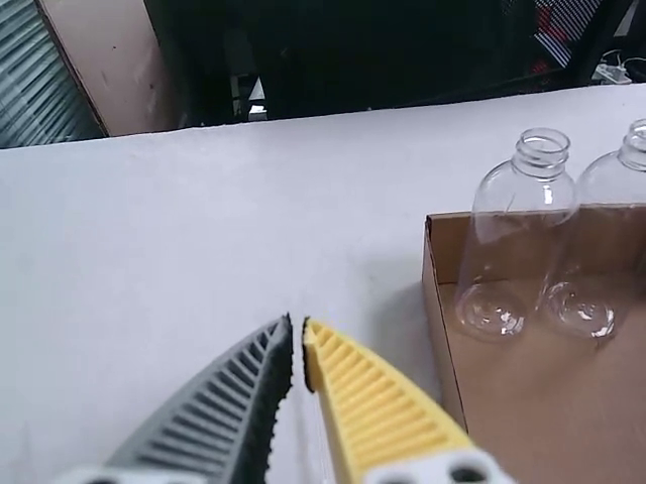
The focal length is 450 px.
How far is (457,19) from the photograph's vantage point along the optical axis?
0.53 metres

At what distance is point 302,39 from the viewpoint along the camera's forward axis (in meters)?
0.56

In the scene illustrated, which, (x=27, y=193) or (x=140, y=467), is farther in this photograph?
(x=27, y=193)

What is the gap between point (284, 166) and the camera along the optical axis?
15.19 inches

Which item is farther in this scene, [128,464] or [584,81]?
[584,81]

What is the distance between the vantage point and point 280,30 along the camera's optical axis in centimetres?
55.8

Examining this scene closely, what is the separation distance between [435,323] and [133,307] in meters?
0.18

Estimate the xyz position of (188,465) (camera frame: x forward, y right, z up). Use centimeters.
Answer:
(7.9, -2.3, -3.8)

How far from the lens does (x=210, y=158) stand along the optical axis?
1.330 feet

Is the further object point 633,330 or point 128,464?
point 633,330

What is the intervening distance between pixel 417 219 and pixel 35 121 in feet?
3.10

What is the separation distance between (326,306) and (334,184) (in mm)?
124

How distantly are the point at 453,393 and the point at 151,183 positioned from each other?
30.1 centimetres

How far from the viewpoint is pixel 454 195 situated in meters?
0.34

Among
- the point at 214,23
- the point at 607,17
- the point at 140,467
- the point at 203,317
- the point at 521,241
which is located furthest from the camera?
the point at 214,23

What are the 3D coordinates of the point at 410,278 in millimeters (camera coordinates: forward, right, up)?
(281, 54, -21)

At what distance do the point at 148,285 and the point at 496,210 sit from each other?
21.7cm

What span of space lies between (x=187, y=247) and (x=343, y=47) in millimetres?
363

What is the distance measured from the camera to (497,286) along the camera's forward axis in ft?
0.73

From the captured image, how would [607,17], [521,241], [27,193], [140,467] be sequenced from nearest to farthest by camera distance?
1. [140,467]
2. [521,241]
3. [27,193]
4. [607,17]

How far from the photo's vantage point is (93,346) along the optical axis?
0.26m

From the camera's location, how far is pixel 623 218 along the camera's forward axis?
19.2cm

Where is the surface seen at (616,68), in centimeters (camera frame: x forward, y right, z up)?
(180.1, 116.2, 69.9)
